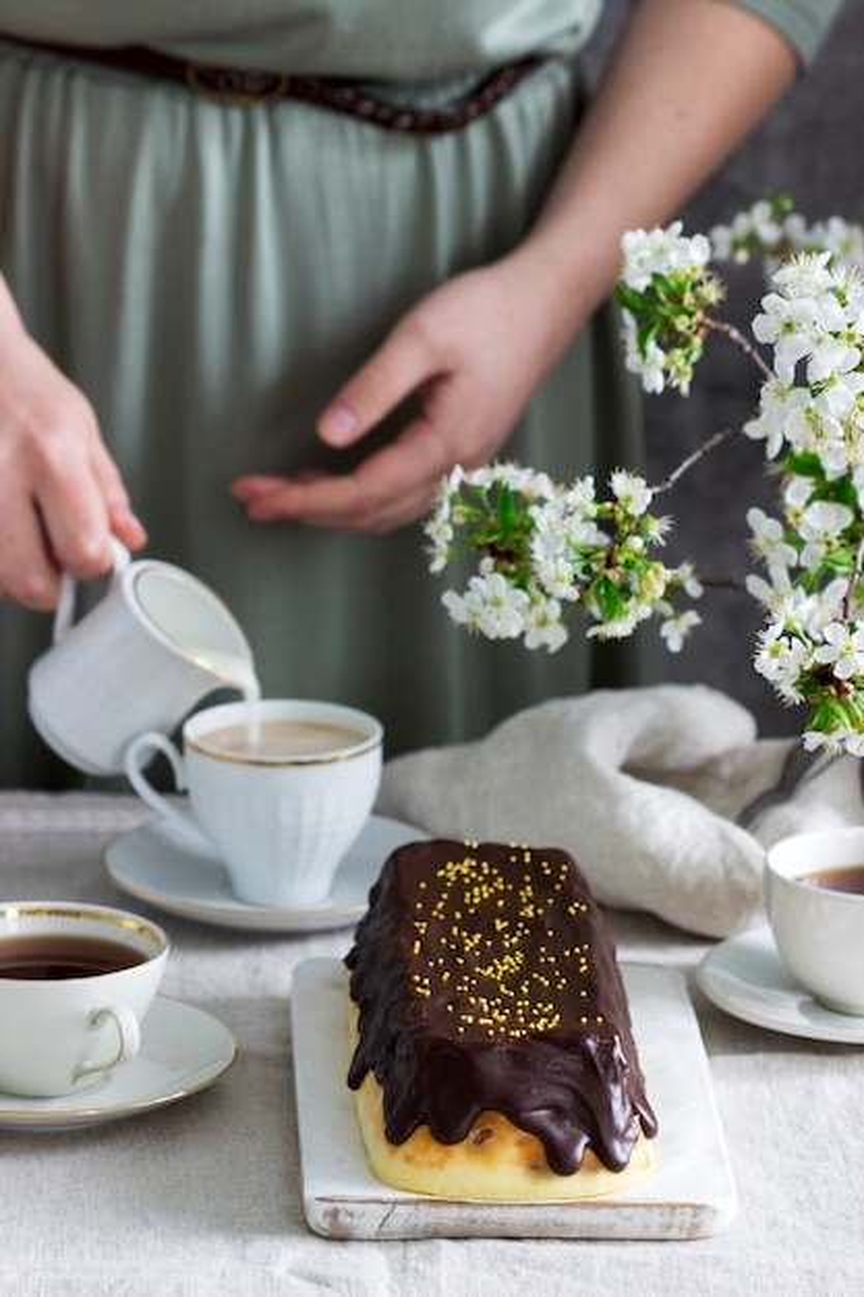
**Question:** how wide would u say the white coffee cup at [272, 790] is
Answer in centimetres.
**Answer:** Around 9.0 cm, I'd say.

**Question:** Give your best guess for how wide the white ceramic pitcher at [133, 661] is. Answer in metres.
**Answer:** Just about 0.084 m.

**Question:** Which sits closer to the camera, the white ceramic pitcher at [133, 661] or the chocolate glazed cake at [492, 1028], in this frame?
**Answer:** The chocolate glazed cake is in front.

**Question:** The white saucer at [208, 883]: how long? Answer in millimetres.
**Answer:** Maybe 140 mm.

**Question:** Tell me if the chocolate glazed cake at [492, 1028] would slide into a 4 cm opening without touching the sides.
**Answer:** No.

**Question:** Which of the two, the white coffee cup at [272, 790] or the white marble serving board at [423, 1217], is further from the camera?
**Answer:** The white coffee cup is more distant.

